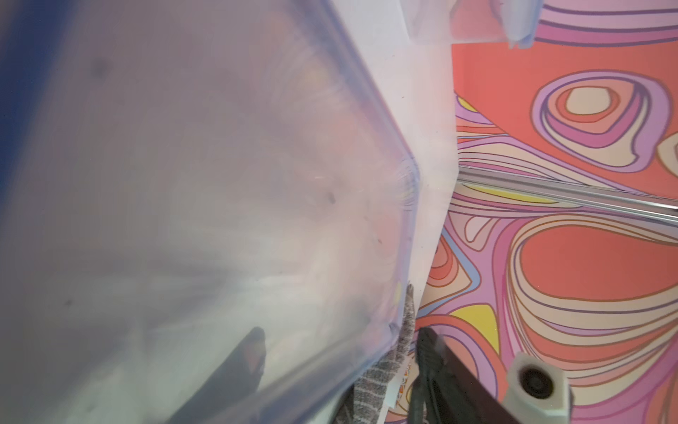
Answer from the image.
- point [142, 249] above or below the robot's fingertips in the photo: above
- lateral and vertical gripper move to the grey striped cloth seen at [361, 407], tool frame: 2.2 centimeters right, 20.2 centimeters down
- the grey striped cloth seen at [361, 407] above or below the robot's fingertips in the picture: below
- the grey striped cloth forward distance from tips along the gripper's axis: 7.3 centimeters
